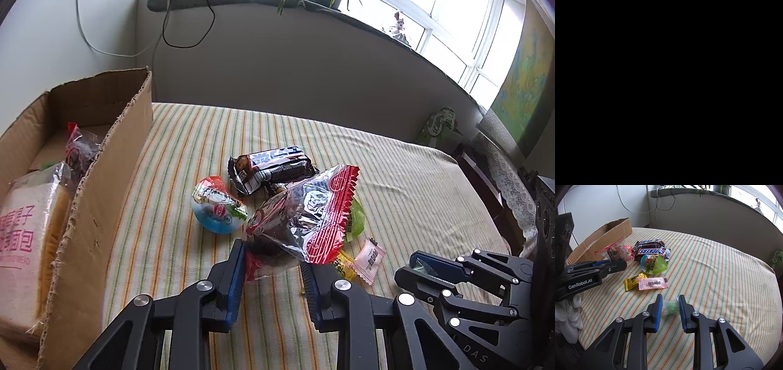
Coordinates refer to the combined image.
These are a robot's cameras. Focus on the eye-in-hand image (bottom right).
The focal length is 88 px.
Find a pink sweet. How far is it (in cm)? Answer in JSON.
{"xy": [653, 283], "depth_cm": 14.2}
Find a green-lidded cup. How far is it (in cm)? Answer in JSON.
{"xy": [654, 264], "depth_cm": 15.9}
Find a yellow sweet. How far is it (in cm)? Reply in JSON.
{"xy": [632, 281], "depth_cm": 14.5}
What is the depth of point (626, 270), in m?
0.173
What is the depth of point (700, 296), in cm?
13.2
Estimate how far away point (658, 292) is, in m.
0.141
